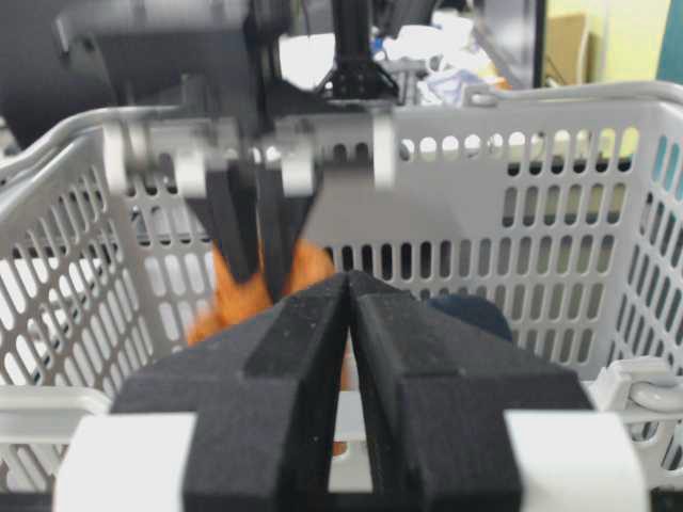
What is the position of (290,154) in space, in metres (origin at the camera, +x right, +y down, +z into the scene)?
(-0.019, -0.046, 0.284)

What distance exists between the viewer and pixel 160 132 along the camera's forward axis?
28.5cm

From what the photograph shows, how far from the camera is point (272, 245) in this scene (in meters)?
0.297

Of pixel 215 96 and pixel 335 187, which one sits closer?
pixel 215 96

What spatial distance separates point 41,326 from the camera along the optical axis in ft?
1.166

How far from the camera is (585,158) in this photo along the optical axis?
0.449 m

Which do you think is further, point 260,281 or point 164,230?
point 164,230

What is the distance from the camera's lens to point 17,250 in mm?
358

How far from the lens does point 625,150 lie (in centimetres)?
44.2

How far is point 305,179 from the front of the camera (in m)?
0.285

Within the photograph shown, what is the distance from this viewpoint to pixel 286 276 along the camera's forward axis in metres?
0.306

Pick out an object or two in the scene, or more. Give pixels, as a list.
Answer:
- cloth [231, 305]

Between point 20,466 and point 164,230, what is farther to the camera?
point 164,230

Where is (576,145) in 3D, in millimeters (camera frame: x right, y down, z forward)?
(153, -77, 444)

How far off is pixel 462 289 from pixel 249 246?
0.763ft

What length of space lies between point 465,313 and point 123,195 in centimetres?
24.0

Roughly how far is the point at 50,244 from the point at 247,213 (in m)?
0.154

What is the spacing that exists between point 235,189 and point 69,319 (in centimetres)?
16.1
